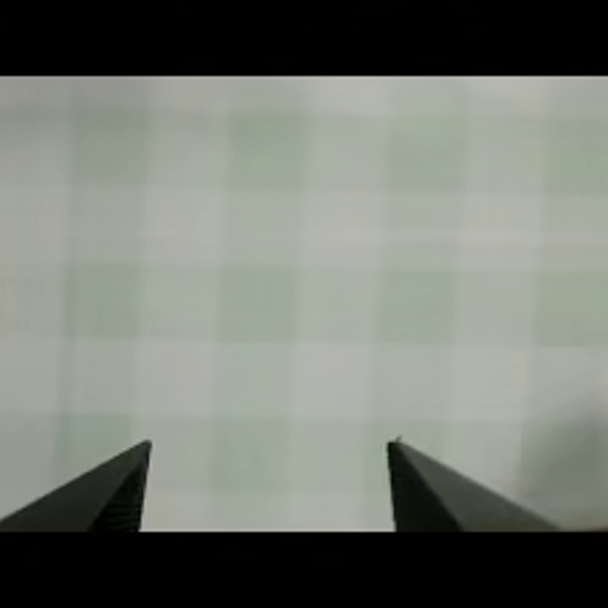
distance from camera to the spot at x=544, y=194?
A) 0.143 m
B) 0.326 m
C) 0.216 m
B
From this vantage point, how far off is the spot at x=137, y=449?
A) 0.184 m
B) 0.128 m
A
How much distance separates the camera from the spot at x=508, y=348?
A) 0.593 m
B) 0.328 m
B
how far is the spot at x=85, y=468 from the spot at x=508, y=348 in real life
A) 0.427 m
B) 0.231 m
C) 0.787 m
B
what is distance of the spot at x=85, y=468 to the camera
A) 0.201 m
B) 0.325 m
B
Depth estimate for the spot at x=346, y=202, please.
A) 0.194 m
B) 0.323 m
B
